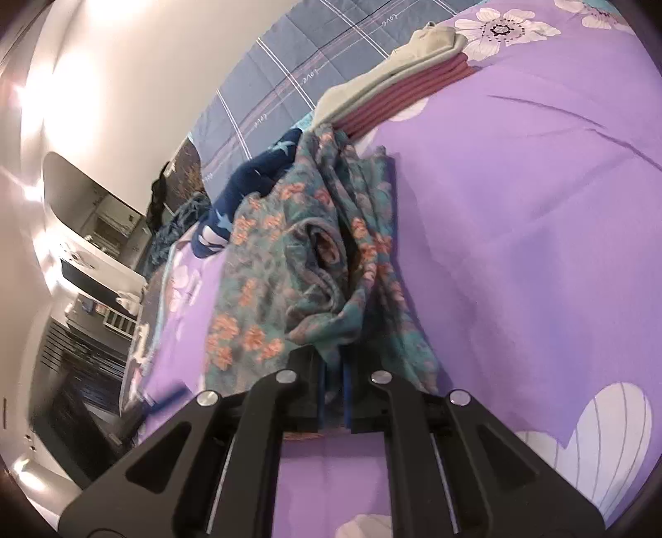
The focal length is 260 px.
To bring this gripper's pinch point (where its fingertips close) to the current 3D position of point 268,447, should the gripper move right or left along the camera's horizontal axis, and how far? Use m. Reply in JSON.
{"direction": "left", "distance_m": 0.018}

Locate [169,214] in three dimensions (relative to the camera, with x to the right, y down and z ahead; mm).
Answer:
(-1023, -298, 1343)

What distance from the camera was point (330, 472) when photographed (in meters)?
0.113

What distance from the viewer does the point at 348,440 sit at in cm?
12.0

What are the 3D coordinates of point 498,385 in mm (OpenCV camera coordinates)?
(68, 51, 79)

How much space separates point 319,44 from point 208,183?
0.750 meters

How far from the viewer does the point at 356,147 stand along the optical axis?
0.254m

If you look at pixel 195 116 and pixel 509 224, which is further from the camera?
pixel 195 116

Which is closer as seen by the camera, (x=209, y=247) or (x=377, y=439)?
(x=377, y=439)

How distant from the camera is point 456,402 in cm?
6.6

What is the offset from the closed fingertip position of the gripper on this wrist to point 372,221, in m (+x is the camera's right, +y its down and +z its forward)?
(0.026, -0.064, 0.036)

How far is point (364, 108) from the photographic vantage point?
0.806 ft

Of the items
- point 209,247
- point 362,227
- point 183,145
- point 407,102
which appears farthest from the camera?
point 183,145

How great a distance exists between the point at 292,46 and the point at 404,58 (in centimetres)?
78.2

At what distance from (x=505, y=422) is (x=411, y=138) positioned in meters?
0.210

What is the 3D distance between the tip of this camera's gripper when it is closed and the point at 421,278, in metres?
0.056

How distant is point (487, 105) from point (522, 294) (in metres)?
0.152

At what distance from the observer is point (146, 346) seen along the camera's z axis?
0.749 meters

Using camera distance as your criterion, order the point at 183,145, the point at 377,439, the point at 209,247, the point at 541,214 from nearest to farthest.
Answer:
the point at 541,214, the point at 377,439, the point at 209,247, the point at 183,145

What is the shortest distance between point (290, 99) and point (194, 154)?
63.5 centimetres

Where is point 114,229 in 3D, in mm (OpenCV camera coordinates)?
(-3729, -558, 3146)

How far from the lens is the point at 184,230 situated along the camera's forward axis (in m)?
1.104

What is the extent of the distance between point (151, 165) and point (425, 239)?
1.881 metres

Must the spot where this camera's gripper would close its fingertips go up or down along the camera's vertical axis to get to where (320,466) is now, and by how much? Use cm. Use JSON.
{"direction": "down", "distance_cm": 9.0}

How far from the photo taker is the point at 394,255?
0.501 feet

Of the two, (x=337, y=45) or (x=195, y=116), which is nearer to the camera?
(x=337, y=45)

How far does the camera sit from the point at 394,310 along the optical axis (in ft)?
0.421
